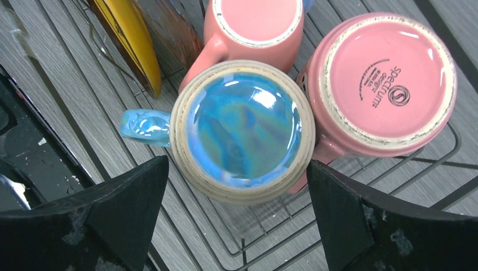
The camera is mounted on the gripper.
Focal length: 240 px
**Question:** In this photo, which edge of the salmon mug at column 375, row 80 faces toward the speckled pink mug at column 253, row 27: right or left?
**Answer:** left

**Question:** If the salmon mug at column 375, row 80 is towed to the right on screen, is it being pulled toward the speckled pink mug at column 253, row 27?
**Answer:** no

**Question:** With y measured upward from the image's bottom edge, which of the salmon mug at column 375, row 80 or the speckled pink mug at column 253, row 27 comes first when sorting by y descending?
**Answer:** the speckled pink mug

